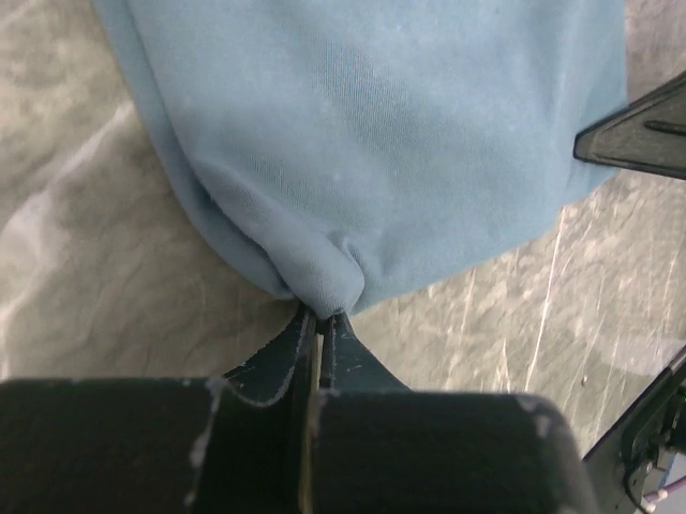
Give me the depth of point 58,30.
0.100 m
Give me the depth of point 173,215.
0.123 m
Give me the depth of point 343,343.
0.101 m
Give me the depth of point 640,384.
0.384 m
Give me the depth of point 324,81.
0.141 m
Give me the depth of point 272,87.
0.132 m
